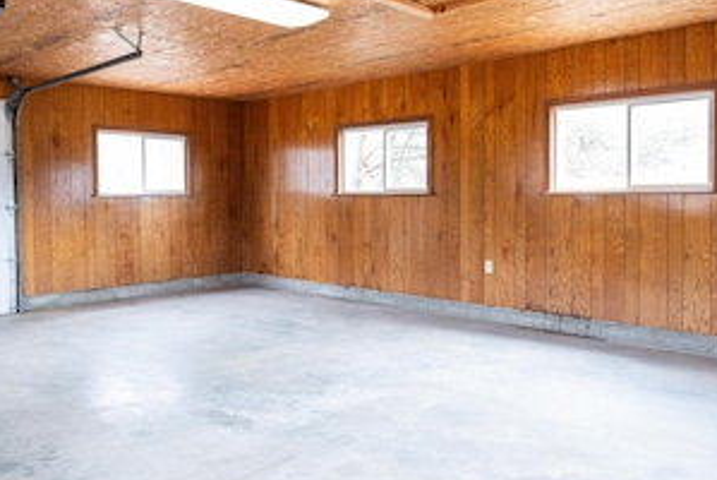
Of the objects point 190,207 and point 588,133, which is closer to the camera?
point 588,133

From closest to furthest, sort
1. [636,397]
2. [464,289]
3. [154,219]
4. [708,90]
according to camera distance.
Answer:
[636,397], [708,90], [464,289], [154,219]

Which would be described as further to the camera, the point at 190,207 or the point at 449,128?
the point at 190,207

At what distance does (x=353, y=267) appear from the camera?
767 cm

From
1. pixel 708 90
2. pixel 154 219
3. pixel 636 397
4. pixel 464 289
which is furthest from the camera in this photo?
pixel 154 219

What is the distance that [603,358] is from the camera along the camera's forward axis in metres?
5.02

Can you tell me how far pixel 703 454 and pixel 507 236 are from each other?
10.7 ft

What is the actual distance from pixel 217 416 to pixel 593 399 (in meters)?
2.18

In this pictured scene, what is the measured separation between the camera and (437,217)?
683 centimetres

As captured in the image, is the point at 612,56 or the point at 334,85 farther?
the point at 334,85

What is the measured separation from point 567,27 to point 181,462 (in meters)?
4.15

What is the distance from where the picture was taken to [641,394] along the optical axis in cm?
411

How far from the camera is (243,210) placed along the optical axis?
29.3 ft

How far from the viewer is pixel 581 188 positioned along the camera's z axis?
585cm

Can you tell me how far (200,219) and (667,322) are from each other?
5470 millimetres

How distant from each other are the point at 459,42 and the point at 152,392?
365 cm

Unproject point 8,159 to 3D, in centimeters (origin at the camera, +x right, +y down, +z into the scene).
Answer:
(-367, -84, 653)

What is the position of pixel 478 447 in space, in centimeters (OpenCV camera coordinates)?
(55, 98, 321)

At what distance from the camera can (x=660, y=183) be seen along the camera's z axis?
5.41 m

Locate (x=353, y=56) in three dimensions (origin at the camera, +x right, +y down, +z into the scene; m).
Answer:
(-0.06, -1.68, 5.96)

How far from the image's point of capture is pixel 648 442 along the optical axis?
3.33m

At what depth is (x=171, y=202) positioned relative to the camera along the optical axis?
26.5ft

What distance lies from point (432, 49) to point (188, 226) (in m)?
4.09
